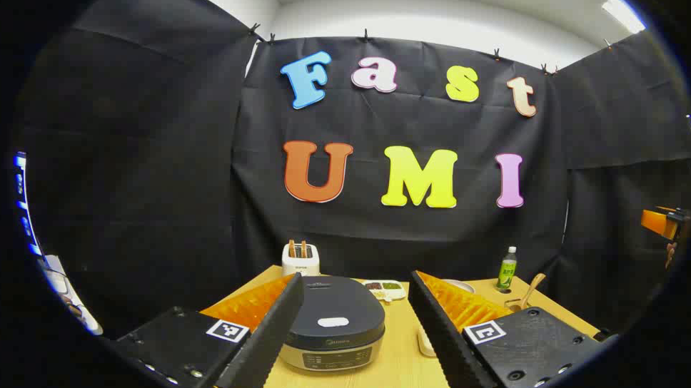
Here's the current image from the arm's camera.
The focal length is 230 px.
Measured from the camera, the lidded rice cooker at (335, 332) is 10.9 inches away.
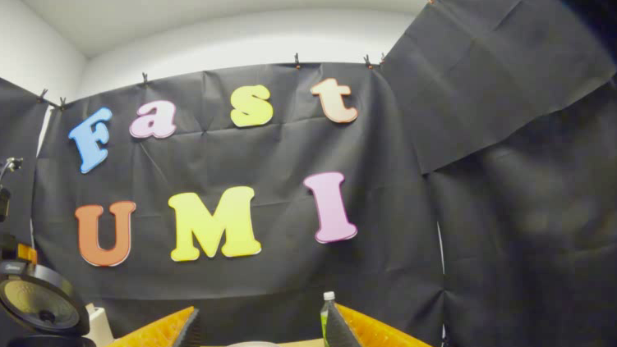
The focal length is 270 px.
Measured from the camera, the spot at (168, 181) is 38.1 inches away.
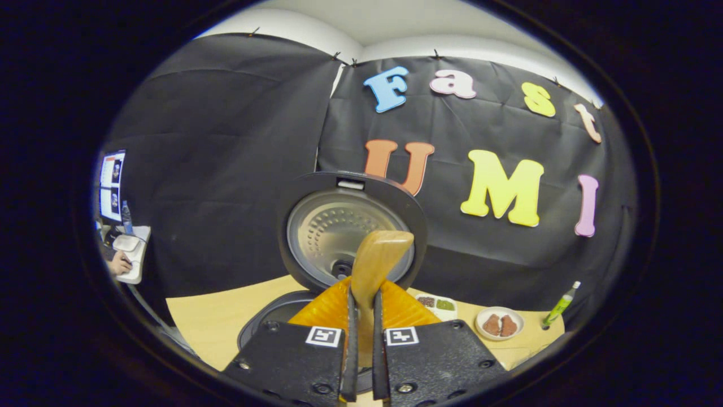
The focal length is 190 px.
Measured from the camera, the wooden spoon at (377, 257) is 4.2 inches away.
